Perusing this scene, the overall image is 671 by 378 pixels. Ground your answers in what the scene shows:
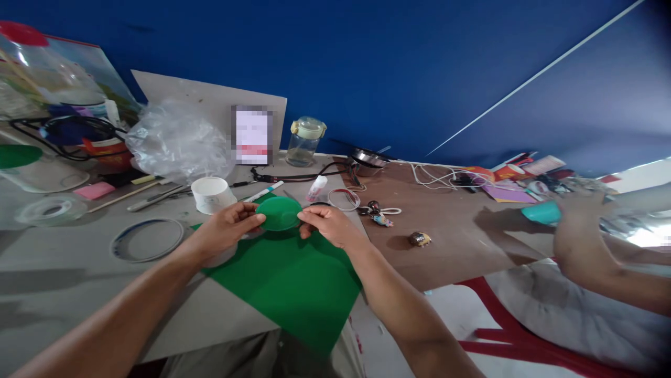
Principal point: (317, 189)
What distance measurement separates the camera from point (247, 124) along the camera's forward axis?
2.401ft

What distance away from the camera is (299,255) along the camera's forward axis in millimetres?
297

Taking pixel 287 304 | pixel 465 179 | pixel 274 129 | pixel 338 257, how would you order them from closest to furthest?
pixel 287 304, pixel 338 257, pixel 274 129, pixel 465 179

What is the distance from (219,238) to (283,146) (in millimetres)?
391

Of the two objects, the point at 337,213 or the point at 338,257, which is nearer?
the point at 337,213

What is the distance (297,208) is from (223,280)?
174 millimetres

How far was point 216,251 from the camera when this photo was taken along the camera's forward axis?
0.686ft

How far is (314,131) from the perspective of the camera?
0.381 metres

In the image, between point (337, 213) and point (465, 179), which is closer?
point (337, 213)

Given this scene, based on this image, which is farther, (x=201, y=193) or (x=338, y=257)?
(x=338, y=257)

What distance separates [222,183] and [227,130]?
17.1 centimetres

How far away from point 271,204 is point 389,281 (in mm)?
235

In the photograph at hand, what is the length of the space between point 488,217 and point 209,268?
79.6 centimetres

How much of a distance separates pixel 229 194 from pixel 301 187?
0.171 meters

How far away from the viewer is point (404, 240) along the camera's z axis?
1.269 ft

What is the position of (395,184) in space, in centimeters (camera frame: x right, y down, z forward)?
(25.2, -2.2, 53.7)

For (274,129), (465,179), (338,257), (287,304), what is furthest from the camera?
(465,179)

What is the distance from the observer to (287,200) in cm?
26.9

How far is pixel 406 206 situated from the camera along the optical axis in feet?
1.546

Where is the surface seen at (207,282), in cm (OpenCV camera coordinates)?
(-15.7, 17.9, 24.1)

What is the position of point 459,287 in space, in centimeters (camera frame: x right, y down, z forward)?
(92.9, 85.5, 109.1)

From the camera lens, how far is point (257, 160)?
0.431m

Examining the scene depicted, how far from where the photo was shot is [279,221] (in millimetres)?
269
